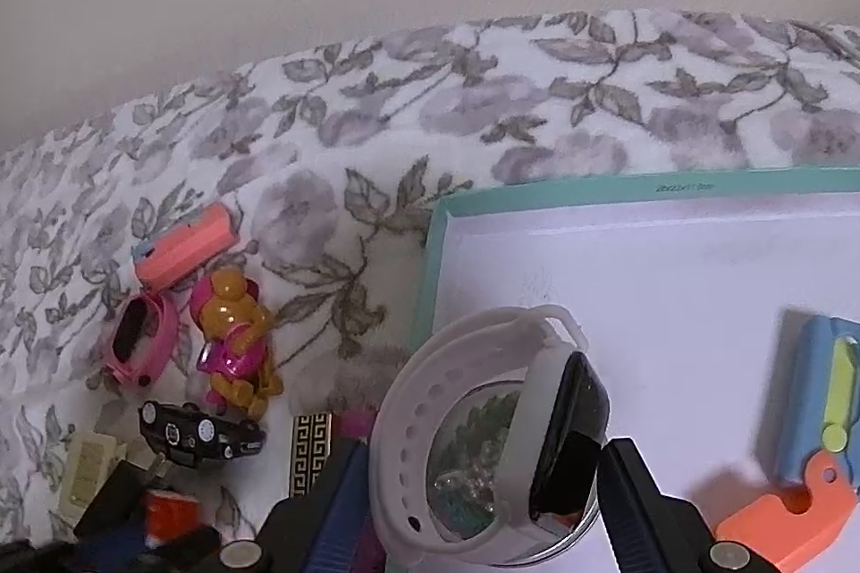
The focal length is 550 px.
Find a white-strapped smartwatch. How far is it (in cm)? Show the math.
Pixel: (491, 427)
Edge pixels: (488, 310), (490, 563)
Apparent size = √((490 − 488)² + (563 − 310)²) = 253 px
Physical size ≈ 5.8 cm
Depth = focal length × physical size / apparent size = 550 × 5.8 / 253 = 12.6 cm
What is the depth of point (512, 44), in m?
0.351
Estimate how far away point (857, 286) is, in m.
0.210
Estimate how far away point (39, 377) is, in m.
0.322
